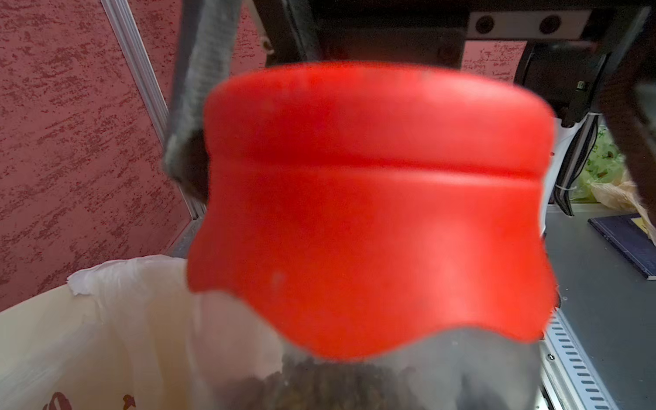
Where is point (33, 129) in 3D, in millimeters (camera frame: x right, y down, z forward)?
(-462, -110, 509)

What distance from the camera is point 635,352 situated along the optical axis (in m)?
0.425

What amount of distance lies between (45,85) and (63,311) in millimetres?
461

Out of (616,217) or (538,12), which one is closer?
(538,12)

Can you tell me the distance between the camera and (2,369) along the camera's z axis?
0.228 metres

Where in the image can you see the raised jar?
(368, 206)

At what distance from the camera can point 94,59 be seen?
0.627 metres

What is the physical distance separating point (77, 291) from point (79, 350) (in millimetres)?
55

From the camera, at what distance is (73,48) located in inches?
23.06

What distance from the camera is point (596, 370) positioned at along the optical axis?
0.411 m

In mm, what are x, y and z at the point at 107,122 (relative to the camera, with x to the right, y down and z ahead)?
(-446, -155, 644)

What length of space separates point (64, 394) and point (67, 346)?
40mm

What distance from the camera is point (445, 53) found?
9.9 cm

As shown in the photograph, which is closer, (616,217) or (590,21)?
(590,21)

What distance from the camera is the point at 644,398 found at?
373 mm

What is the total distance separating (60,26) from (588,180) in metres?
1.178

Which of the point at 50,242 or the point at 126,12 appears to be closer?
the point at 50,242

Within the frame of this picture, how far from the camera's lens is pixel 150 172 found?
0.756m
